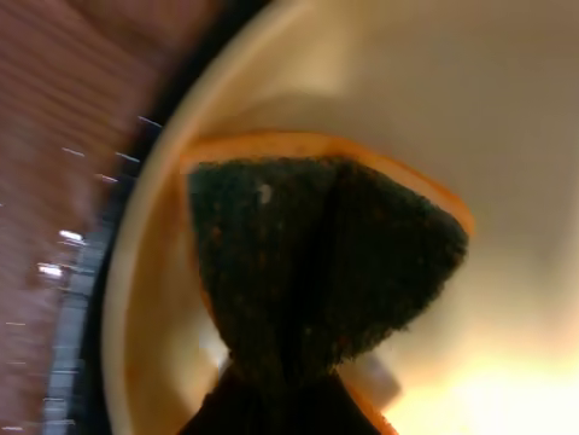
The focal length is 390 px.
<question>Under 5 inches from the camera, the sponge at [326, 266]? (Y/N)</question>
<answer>Y.</answer>
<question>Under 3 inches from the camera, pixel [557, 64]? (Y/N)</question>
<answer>N.</answer>
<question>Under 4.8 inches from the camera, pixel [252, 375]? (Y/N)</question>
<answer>Y.</answer>
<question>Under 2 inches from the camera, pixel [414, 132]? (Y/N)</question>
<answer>N.</answer>
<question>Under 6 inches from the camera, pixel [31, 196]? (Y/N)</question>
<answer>Y.</answer>
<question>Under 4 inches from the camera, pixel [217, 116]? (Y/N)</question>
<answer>Y.</answer>
